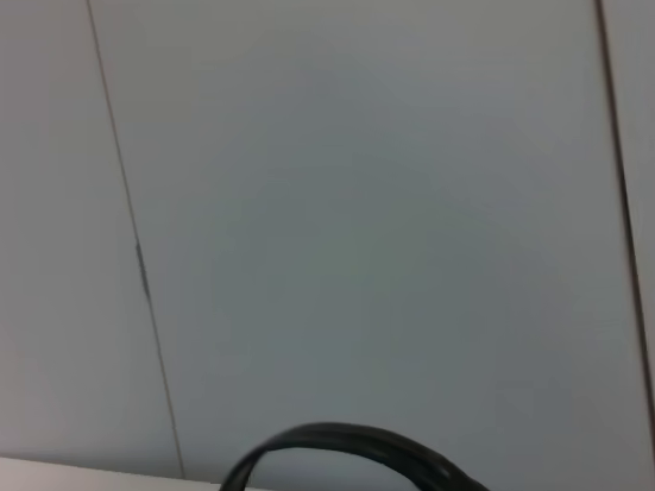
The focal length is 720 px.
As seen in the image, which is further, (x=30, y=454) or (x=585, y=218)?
(x=30, y=454)

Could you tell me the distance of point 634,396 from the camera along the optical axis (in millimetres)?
423

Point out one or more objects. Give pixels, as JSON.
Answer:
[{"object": "handle", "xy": [373, 444]}]

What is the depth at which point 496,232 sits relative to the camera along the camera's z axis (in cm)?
44.9

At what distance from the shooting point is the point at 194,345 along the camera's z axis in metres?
0.60

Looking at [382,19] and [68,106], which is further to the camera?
[68,106]

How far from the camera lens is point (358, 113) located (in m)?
0.48

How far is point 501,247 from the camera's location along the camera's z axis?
450mm

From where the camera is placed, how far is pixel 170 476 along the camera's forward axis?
0.64 metres

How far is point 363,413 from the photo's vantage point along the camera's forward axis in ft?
1.73

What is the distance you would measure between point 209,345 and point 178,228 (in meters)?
0.10

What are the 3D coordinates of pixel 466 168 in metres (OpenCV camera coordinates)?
(0.088, -0.049, 0.452)

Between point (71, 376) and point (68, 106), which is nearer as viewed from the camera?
point (68, 106)

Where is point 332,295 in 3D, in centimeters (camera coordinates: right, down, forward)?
(0.3, 3.6, 52.3)

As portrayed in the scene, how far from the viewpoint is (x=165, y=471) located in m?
0.65

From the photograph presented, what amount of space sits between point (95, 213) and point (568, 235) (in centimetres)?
40.1

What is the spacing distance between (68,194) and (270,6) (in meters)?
0.26

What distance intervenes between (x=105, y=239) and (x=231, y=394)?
6.88 inches
